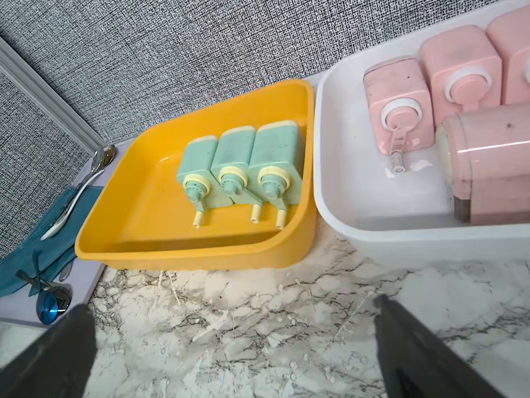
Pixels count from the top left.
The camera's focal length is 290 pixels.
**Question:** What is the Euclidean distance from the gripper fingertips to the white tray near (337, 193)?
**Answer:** I'd put it at 229 mm.

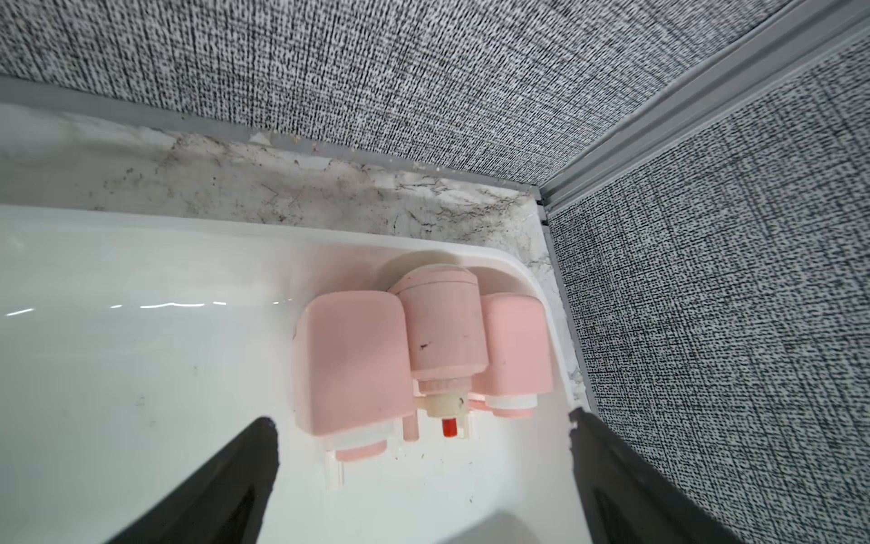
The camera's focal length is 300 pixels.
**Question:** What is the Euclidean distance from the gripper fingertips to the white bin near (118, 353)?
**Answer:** I'd put it at 192 mm.

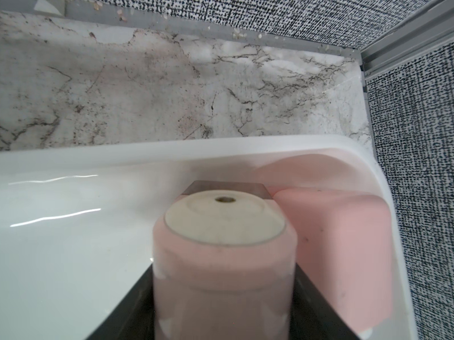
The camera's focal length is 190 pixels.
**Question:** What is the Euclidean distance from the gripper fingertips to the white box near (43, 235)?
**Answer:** I'd put it at 111 mm.

